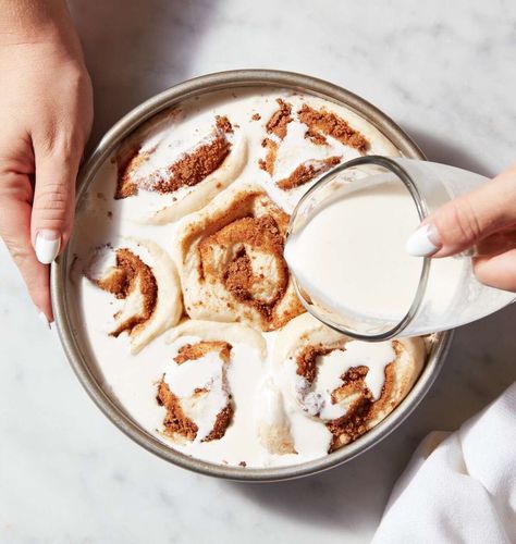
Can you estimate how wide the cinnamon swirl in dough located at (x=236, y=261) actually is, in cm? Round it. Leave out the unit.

8

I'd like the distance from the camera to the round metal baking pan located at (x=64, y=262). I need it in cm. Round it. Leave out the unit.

74

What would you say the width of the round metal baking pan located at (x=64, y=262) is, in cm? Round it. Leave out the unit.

24

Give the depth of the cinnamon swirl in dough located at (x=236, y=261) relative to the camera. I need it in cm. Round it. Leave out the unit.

73

